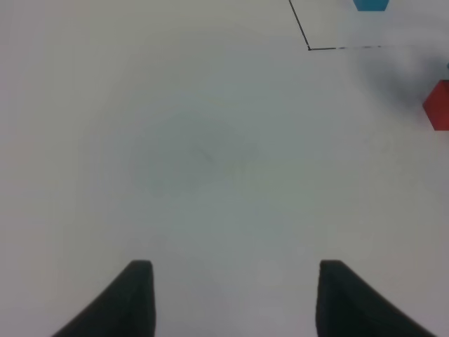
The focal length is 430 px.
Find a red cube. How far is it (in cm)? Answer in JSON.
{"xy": [438, 105], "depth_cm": 47.7}
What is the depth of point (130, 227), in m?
0.384
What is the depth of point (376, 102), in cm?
49.5
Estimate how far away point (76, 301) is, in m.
0.344
